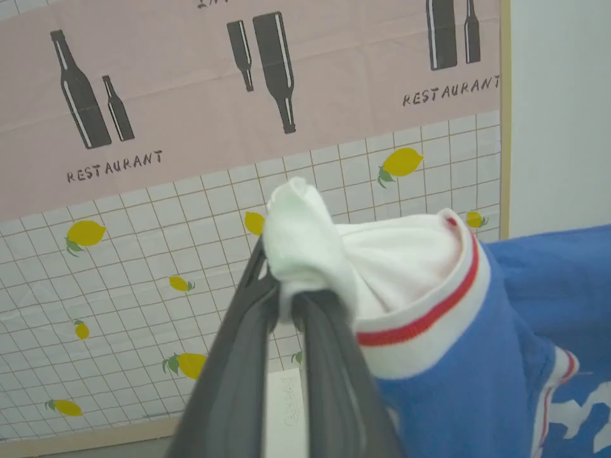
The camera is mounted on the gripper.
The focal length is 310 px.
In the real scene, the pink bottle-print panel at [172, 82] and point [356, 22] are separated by 0.306 m, point to point.
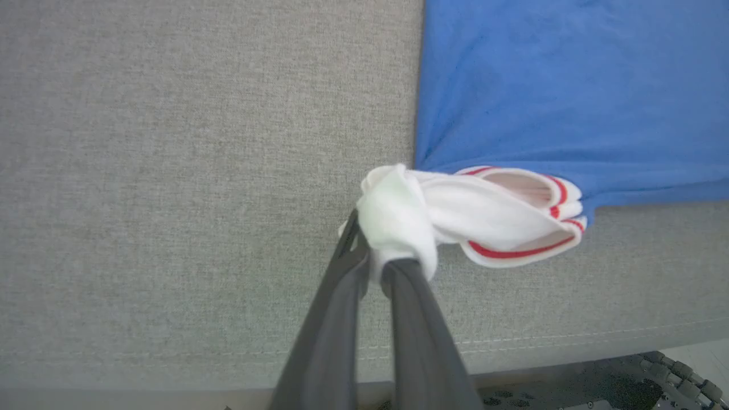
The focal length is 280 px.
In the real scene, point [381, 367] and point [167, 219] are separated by 0.132 m, point to point.
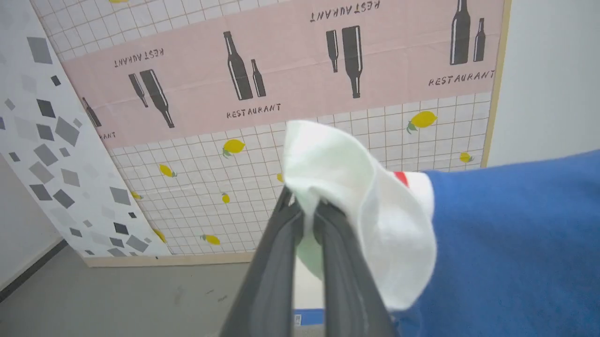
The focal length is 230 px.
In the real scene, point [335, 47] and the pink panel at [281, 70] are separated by 0.157 m, point to point.
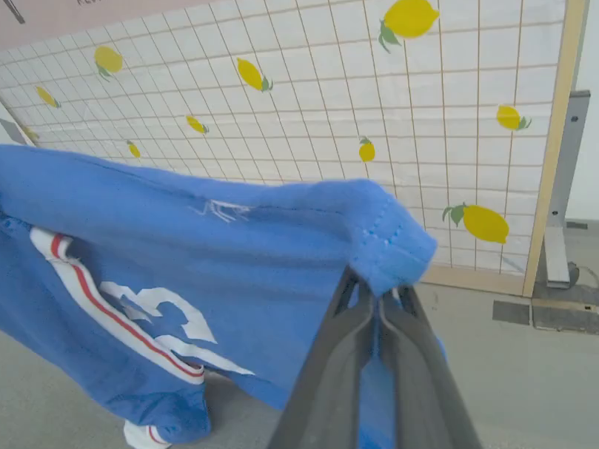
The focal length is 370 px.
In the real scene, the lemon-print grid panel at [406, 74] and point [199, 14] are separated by 0.341 m, point to point.
